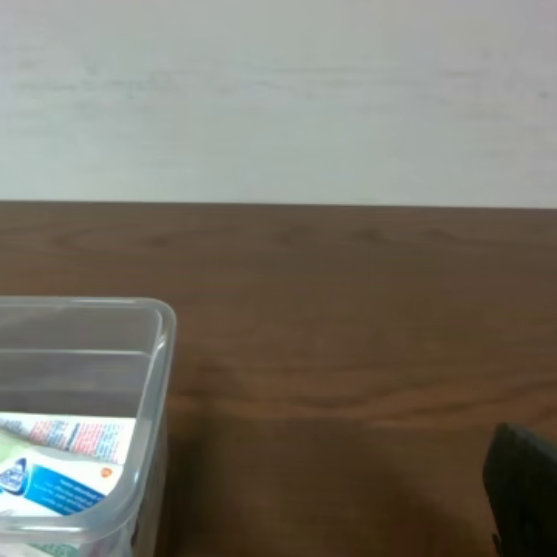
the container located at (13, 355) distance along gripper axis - 6.7 inches.
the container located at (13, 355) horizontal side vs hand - Left.
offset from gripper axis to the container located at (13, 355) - Left by 5.1 inches, down by 3.5 inches.
